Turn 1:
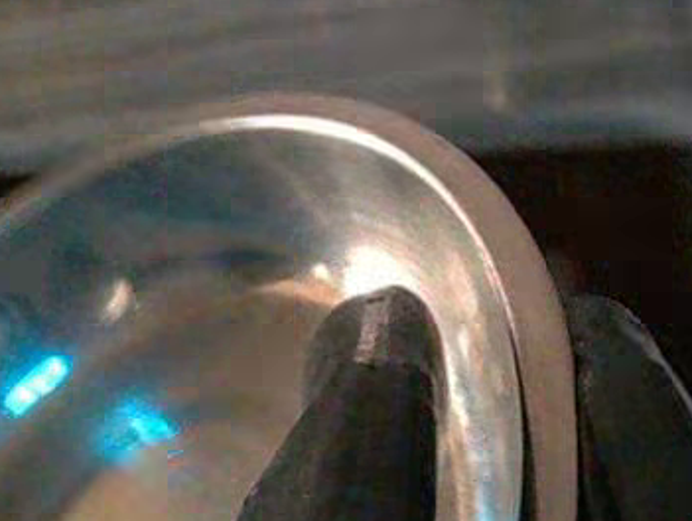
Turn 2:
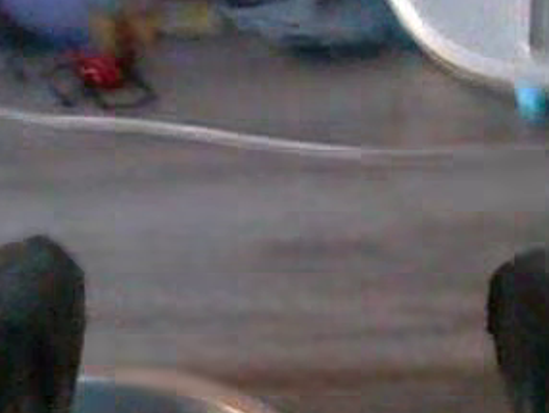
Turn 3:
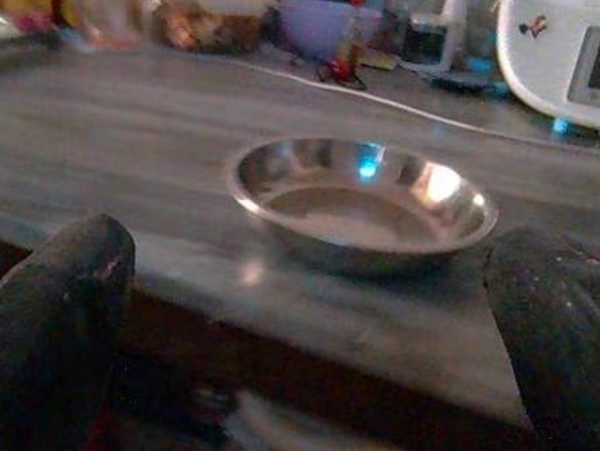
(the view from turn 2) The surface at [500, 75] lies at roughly 350mm from the camera.
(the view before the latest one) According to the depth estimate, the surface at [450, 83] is 374mm from the camera.
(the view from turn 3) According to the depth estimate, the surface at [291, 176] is 307mm from the camera.
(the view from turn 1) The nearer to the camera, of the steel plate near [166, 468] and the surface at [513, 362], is the surface at [513, 362].
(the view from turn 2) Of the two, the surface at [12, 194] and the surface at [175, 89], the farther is the surface at [175, 89].
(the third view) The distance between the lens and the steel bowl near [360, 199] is 299mm.
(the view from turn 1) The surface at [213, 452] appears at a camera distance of 153mm.
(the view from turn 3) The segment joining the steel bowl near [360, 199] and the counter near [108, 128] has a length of 193mm.
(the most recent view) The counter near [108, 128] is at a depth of 377mm.
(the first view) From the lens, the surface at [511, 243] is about 100mm away.
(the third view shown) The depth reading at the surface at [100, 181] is 295mm.
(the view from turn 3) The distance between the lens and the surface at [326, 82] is 589mm.
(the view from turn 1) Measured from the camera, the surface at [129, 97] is 499mm away.
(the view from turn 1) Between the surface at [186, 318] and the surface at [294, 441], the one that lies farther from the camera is the surface at [186, 318].
